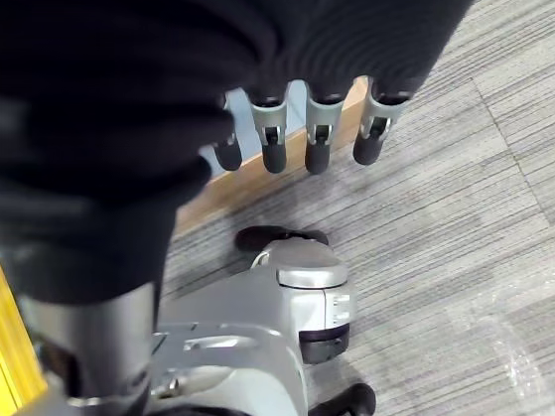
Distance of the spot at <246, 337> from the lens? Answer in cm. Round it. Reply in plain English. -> Estimated at 16 centimeters.
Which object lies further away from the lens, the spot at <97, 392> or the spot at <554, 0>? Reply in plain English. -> The spot at <554, 0> is deeper.
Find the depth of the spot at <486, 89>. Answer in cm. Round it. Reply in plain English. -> Approximately 60 centimeters.
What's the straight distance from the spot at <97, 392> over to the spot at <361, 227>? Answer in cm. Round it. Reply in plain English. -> Just about 58 centimeters.
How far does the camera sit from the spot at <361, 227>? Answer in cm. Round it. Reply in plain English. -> Looks like 62 centimeters.
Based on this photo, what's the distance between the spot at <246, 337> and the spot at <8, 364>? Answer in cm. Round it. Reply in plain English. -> Around 55 centimeters.
